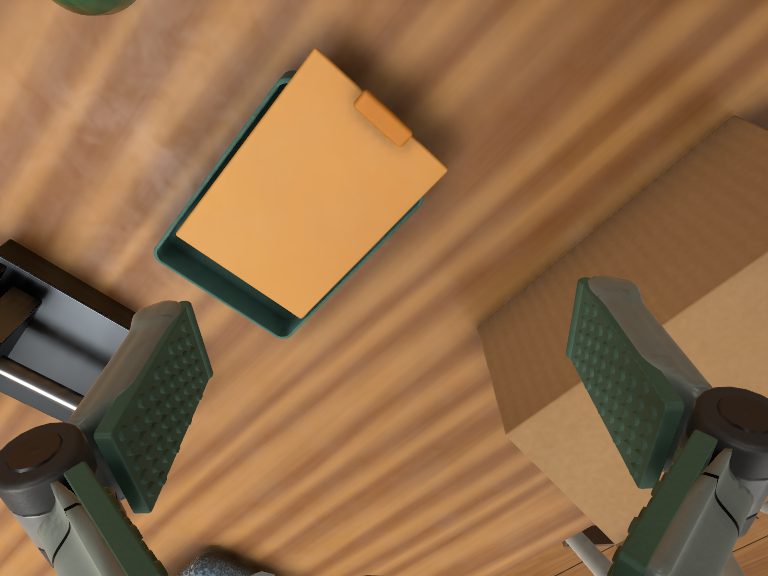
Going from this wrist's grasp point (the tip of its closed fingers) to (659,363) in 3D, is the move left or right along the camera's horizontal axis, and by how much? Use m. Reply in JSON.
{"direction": "right", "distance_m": 0.053}

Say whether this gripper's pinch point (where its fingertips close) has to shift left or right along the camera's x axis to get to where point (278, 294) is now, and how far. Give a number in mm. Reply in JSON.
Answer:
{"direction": "left", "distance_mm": 85}

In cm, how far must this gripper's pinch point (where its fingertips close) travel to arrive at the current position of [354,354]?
36.8

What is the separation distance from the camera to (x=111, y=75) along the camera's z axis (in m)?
0.363

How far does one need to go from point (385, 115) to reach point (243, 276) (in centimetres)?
16.9

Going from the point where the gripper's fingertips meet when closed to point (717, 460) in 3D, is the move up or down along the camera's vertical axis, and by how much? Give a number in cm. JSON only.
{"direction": "down", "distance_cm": 1.7}

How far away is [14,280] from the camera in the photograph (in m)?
0.424

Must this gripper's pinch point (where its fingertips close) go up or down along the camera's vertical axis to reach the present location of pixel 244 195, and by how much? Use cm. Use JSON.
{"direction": "up", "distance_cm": 7.6}

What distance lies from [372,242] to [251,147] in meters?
0.109

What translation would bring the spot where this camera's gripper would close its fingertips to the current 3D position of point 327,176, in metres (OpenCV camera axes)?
(-0.040, -0.088, 0.226)

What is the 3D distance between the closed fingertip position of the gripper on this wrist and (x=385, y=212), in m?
0.249

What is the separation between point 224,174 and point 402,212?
0.128 m

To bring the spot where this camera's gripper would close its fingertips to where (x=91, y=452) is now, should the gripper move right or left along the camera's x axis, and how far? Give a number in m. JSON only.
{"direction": "left", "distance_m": 0.054}

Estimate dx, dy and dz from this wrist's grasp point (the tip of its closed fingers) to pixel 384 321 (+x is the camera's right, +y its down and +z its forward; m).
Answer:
(0.000, 0.021, 0.342)

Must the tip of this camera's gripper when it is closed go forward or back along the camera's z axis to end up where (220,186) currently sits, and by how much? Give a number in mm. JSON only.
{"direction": "forward", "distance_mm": 229}

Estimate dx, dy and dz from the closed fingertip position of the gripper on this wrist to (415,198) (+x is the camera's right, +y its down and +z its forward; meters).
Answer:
(0.022, -0.074, 0.235)

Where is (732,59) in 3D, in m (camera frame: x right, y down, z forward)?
(0.243, -0.159, 0.360)

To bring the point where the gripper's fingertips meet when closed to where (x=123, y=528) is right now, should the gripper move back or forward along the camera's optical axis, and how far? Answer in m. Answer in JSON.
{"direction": "back", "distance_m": 0.059}

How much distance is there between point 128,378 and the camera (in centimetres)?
10.5

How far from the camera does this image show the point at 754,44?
355 millimetres
